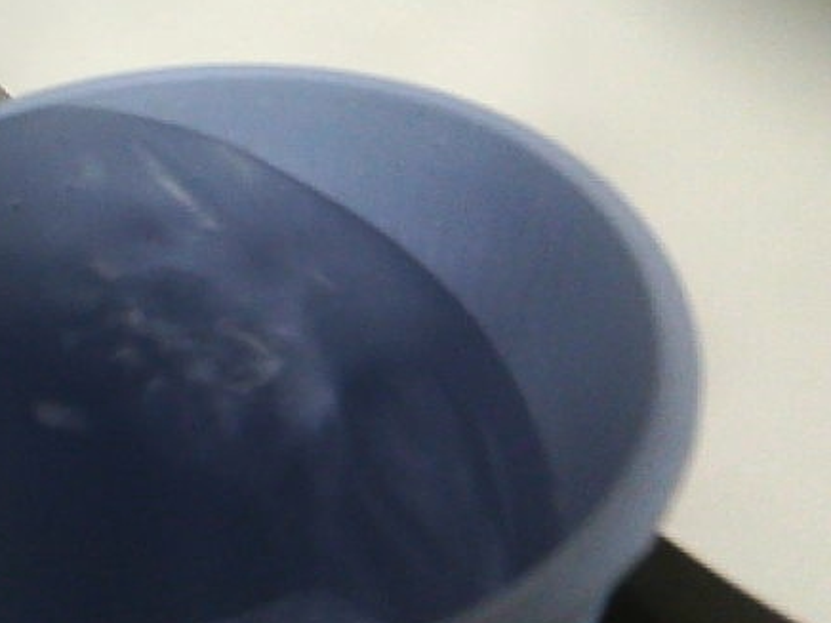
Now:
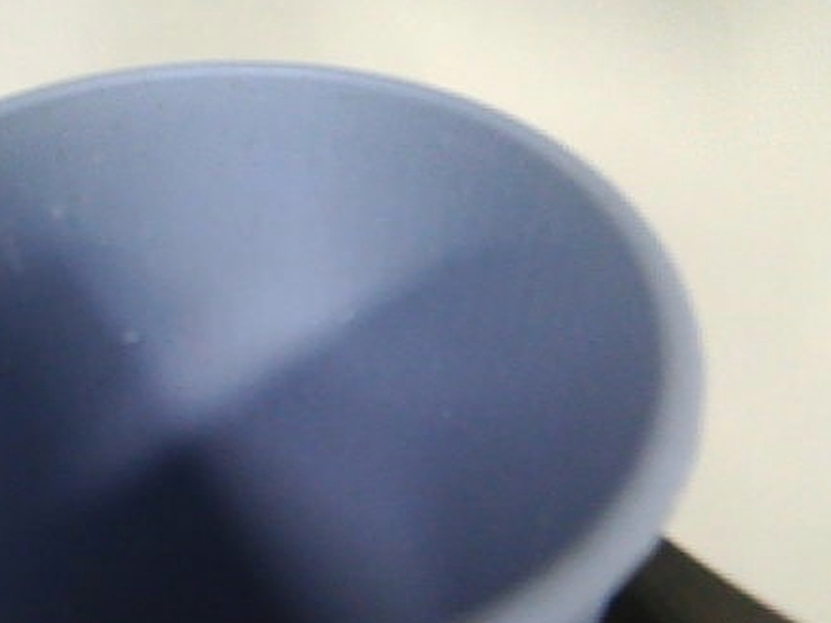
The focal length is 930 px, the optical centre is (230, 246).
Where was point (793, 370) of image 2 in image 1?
out of view
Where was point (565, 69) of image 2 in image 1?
out of view
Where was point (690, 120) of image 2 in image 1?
out of view
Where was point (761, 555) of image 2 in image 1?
out of view
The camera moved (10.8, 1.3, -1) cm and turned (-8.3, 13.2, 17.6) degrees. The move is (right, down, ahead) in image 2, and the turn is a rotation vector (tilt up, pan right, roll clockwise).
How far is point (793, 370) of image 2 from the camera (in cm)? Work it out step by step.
Match in image 1: out of view, so can't triangulate
Estimated depth ≈ 35.1 cm
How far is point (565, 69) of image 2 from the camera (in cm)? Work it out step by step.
Match in image 1: out of view, so can't triangulate
Estimated depth ≈ 31.7 cm
